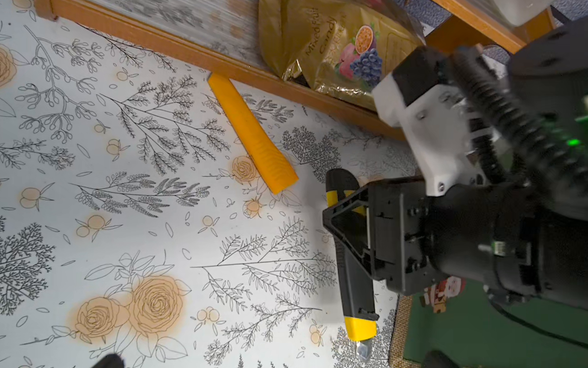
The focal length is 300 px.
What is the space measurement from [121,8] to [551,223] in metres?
0.37

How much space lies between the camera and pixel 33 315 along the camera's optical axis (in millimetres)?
193

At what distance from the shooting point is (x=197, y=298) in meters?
0.25

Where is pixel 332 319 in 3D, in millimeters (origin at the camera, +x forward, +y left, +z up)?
(312, -38, -129)

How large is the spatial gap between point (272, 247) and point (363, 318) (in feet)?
0.33

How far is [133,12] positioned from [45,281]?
24.6 centimetres

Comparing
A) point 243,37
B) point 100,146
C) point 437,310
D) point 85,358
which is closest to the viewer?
point 85,358

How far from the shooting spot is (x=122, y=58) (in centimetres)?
28.0

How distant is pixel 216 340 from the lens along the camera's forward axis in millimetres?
250

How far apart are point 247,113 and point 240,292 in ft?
0.55

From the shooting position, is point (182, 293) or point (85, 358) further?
point (182, 293)

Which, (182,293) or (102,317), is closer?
(102,317)

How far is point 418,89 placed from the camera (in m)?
0.20

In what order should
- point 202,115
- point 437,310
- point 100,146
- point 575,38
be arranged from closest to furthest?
point 575,38 < point 100,146 < point 202,115 < point 437,310

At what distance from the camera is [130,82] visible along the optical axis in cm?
27.7

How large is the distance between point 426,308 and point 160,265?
0.29 metres

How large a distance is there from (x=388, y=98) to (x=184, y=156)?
0.18 m

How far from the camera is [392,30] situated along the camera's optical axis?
40.2 centimetres

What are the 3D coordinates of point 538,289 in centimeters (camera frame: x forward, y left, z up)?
(14.9, -11.1, -4.5)

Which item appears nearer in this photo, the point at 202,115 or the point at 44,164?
the point at 44,164

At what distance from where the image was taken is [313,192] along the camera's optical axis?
1.145ft

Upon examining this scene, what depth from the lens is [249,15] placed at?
37.5cm

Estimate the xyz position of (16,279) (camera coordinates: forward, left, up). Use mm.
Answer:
(194, 191, -61)
